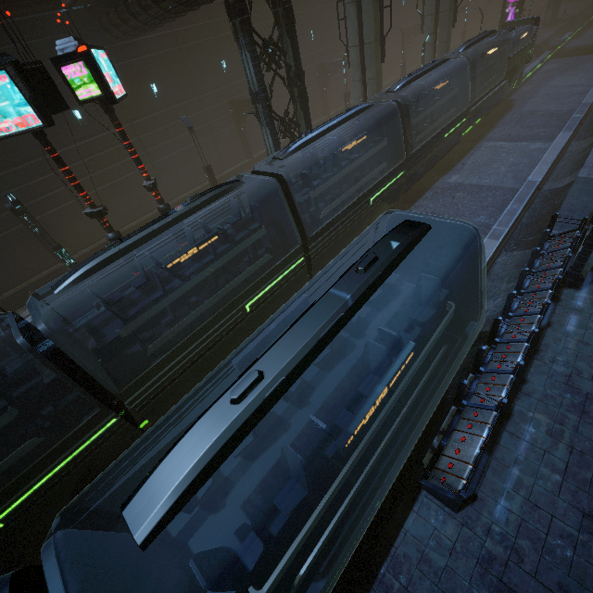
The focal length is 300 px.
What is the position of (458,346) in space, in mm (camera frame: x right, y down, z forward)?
(3749, 1171, 6875)

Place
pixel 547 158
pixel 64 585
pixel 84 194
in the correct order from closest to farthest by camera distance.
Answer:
pixel 64 585 < pixel 84 194 < pixel 547 158

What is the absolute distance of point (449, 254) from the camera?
655 centimetres

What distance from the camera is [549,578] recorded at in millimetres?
5496

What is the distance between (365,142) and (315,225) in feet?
14.9

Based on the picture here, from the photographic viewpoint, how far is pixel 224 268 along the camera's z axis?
468 inches

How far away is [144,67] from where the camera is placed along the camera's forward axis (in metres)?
20.6

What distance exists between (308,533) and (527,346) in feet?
23.3

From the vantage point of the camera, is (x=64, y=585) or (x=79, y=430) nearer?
(x=64, y=585)

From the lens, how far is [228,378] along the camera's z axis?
1176 cm

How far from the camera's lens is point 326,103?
33.1m

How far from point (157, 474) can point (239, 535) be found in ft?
5.27

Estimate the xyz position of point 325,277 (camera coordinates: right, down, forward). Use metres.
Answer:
(1.47, -0.96, 14.94)

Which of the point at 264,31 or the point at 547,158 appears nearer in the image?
the point at 547,158

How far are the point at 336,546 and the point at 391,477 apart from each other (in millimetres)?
1591

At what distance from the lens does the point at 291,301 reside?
14203 millimetres

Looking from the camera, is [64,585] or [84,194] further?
[84,194]

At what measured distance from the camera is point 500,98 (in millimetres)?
24359

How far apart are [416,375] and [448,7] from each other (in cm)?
2942

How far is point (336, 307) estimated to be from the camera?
175 inches

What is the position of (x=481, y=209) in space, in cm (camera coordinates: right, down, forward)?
(1007, -472, 1616)

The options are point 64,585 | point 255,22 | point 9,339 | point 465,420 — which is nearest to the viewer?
point 64,585

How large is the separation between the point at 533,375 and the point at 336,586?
7209 mm
